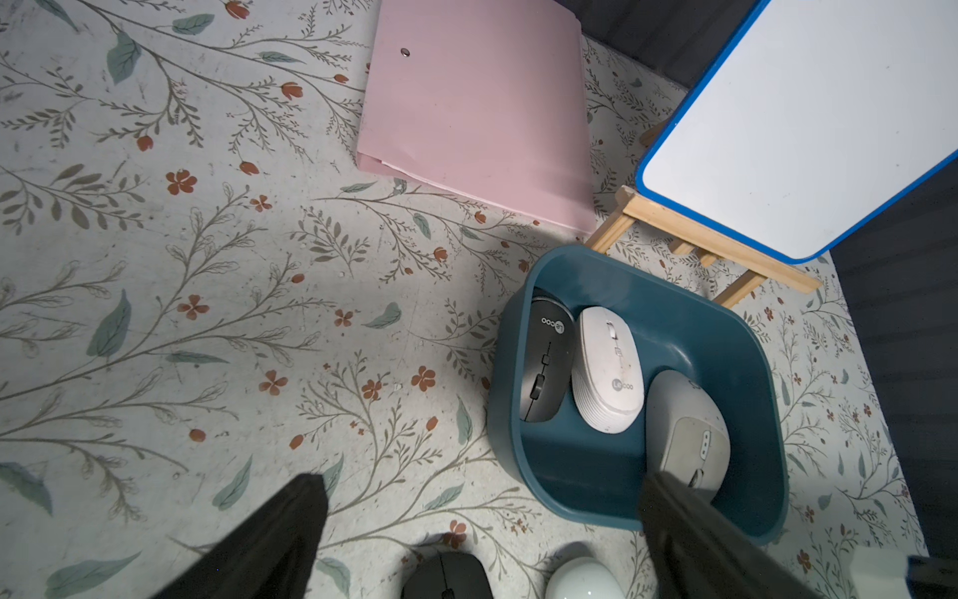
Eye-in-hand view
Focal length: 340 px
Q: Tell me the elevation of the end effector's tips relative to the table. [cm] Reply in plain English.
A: I'd estimate 14.1 cm.
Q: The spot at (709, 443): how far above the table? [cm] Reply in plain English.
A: It's 4.2 cm up.
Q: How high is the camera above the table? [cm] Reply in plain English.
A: It's 24.0 cm up.
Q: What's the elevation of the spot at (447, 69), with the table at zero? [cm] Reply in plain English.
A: It's 1.6 cm up.
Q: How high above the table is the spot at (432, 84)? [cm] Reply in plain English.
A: It's 1.7 cm up.
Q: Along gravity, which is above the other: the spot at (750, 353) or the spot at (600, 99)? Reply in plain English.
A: The spot at (750, 353) is higher.
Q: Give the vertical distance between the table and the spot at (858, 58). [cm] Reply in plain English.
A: Its height is 18.8 cm.
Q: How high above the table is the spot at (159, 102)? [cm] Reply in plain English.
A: Its height is 0.0 cm.
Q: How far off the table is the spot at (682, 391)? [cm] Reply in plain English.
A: Its height is 2.9 cm.
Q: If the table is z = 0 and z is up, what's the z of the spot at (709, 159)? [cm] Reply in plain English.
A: Its height is 11.6 cm.
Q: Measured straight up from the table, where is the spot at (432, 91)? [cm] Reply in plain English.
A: It's 1.6 cm up.
